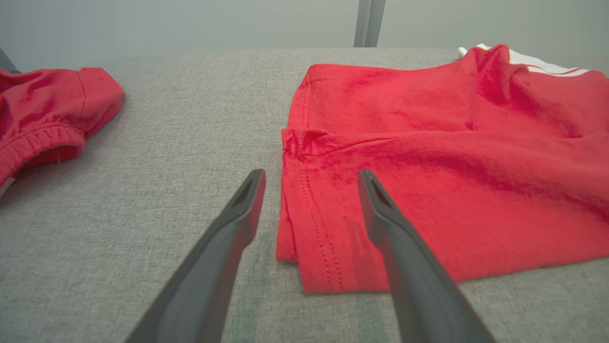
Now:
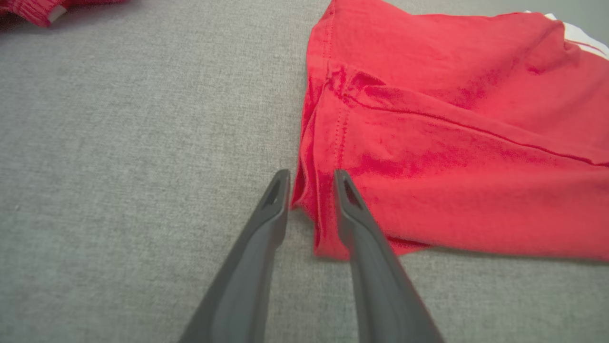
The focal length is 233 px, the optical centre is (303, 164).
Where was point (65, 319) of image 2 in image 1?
out of view
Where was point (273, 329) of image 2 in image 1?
out of view
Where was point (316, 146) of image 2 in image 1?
moved
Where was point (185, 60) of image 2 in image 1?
[130, 242]
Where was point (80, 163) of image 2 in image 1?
out of view
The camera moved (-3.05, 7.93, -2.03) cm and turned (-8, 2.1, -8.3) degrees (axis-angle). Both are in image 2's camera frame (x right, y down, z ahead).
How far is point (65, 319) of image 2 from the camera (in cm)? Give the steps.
Match in image 1: out of view, so can't triangulate
Depth by eye: about 8.6 cm
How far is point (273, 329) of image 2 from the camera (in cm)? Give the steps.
Match in image 1: out of view, so can't triangulate
Depth by eye: about 9.3 cm
